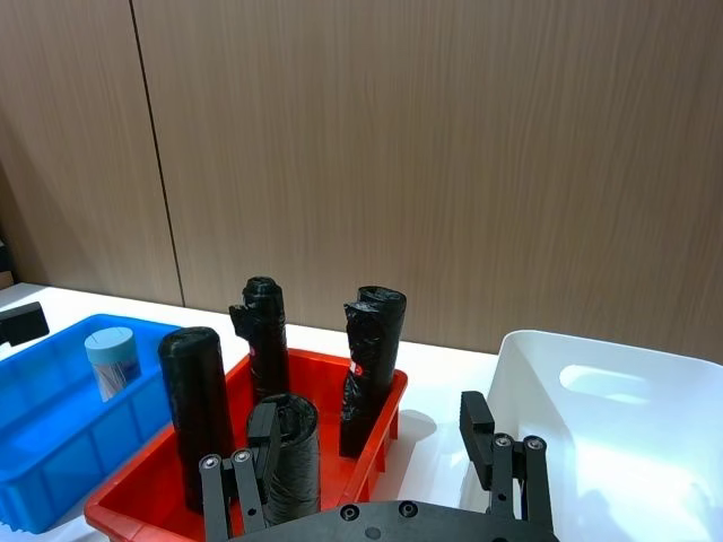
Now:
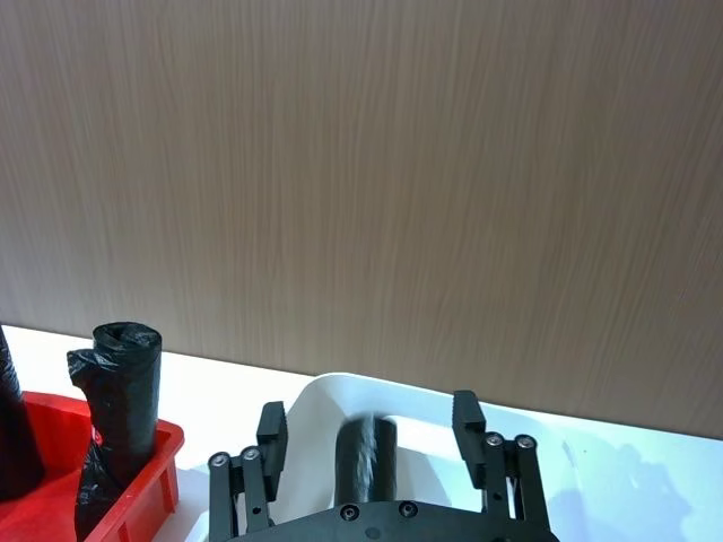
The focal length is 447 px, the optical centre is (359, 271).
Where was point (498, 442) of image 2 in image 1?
on the gripper
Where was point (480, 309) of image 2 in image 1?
[630, 288]
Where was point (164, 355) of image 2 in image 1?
[344, 335]
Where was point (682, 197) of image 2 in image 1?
out of view
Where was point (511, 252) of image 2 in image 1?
[660, 236]
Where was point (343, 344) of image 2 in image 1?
[502, 323]
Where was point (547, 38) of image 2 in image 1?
[696, 53]
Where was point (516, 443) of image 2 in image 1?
on the gripper
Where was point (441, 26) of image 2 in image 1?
[599, 53]
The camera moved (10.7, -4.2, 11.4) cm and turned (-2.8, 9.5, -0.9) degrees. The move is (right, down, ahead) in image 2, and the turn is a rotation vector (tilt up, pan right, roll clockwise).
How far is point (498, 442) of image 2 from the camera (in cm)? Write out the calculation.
Same point in image 1: it moves with the camera, so can't triangulate
Estimated depth ≈ 13.9 cm
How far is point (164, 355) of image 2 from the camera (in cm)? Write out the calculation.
Same point in image 1: (344, 335)
Lens distortion: small
With the camera's turn undone = (344, 335) rotated by (2.8, -9.5, 0.9) degrees = (268, 313)
Parallax in x = 268 − 164 = 104 px
Pixels from centre = 268 − 359 = -91 px
Depth = (focal length × move right − pixels from centre × move ahead) / parallax = (447 × 10.7 − (-91) × 11.4) / 104 = (4782.9 − (-1037.4)) / 104 = 5820.3 / 104 = 56.0 cm
